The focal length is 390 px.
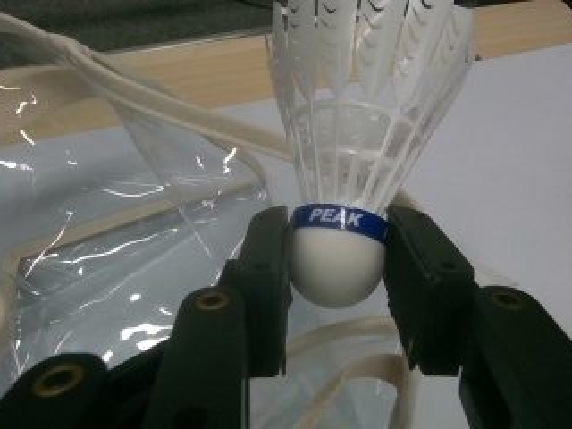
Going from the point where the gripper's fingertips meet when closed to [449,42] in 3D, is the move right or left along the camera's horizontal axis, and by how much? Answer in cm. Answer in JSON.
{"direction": "right", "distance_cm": 2.2}

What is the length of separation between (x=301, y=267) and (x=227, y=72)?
1.225 feet

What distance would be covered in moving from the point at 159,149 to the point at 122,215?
0.066 meters

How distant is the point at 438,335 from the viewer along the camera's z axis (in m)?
0.076

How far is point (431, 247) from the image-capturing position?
0.267 ft

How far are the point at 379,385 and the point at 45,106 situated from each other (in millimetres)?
304

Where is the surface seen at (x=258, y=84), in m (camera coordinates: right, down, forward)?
(-0.029, -0.139, 0.418)

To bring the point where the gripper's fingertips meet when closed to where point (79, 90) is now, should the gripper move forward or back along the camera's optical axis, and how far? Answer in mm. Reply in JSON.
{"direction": "forward", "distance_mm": 133}

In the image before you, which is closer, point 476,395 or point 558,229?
point 476,395

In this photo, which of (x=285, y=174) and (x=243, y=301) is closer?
(x=243, y=301)

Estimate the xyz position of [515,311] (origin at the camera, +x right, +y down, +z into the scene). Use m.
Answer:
(0.041, 0.017, 0.066)

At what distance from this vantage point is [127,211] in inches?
12.53

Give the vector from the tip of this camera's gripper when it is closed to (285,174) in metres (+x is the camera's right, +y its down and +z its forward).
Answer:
(-0.014, -0.045, 0.246)

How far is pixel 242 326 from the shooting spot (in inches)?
2.54

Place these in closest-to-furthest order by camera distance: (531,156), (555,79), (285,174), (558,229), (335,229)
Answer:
(335,229), (285,174), (558,229), (531,156), (555,79)

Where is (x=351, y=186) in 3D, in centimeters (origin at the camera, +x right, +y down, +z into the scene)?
(1.5, -0.6, 9.0)

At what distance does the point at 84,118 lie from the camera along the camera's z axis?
0.352 metres

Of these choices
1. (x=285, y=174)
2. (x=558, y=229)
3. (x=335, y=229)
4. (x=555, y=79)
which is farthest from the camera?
(x=555, y=79)

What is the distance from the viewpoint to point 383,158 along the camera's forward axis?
8.9cm

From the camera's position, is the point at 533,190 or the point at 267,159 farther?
the point at 533,190

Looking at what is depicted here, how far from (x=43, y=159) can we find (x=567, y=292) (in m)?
0.490

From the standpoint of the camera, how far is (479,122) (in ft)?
1.404

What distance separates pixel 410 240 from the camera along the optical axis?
0.086 m

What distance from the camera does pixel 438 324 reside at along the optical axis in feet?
0.247

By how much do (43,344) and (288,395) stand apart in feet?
0.580

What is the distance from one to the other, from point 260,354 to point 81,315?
0.260 metres

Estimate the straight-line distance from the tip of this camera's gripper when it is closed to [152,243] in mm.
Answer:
235
